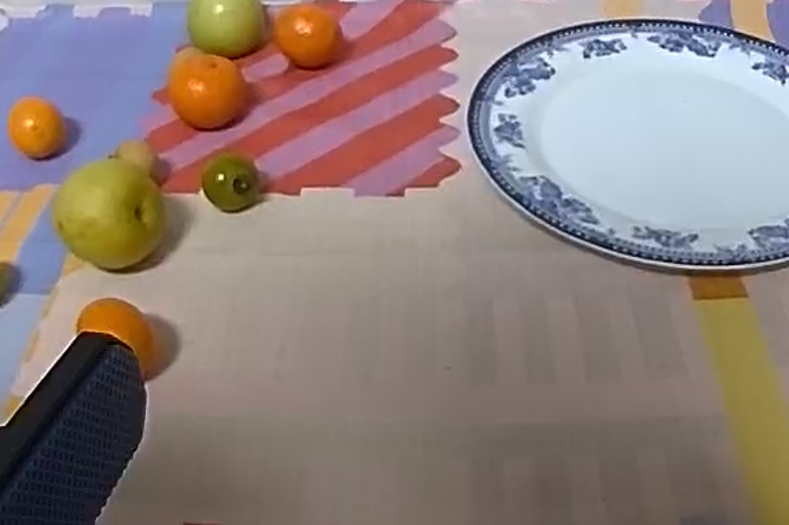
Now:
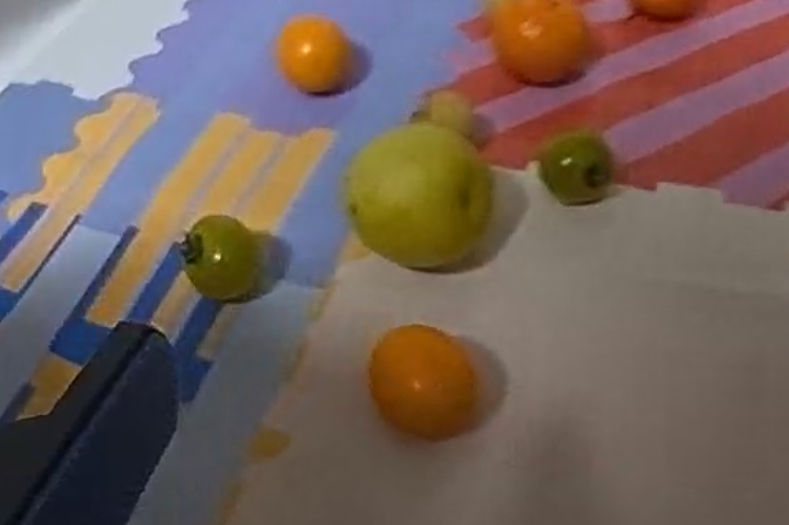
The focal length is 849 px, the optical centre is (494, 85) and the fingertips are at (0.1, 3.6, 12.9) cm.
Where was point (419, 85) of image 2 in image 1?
[118, 142]
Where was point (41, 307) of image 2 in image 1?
out of view
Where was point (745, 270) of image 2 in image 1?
[370, 241]
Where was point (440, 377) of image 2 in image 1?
[124, 338]
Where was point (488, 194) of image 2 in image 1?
[160, 208]
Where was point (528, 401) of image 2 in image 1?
[197, 354]
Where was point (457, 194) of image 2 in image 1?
[131, 207]
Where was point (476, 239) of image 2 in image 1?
[152, 242]
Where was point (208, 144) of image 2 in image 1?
out of view
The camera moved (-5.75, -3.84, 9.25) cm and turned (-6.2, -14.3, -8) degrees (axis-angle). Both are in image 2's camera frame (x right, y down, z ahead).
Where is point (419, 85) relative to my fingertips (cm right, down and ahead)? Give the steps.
Match in image 1: (118, 142)
Lens distortion: large, but it mostly cancels out here
Corrected for the turn = (118, 142) rotated by (6.2, 14.3, 8) degrees = (352, 14)
Shift in y = 14 − 85 = -71 px
Pixels from centre = 14 − 85 = -71 px
Depth = (focal length × move down − pixels from centre × move ahead) / shift = (849 × (-3.84) − (-71) × 9.25) / (-71) = (-3260.16 − (-656.75)) / (-71) = -2603.41 / (-71) = 36.7 cm
Right of the camera = (x − centre x) × depth / focal length = (419 − 494) × 36.7 / 849 = -3.2 cm
Down from the camera = (y − centre y) × depth / focal length = (85 − 85) × 36.7 / 849 = 0.0 cm
From the fingertips = (right, down, depth) − fingertips = (-3.2, 0.0, 36.7) − (0.1, 3.6, 12.9) = (-3.3, -3.6, 23.8) cm
If I closed now, would that point be between the fingertips? no
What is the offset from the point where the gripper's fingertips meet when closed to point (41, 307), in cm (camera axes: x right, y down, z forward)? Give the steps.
Match in image 1: out of view, so can't triangulate
Depth by eye ≈ 27.0 cm
Right of the camera ≈ -16.5 cm
Down from the camera ≈ 8.1 cm
From the fingertips = (right, down, depth) − fingertips = (-16.5, 8.1, 27.0) − (0.1, 3.6, 12.9) = (-16.6, 4.5, 14.1) cm
If I closed now, would that point be between the fingertips? no
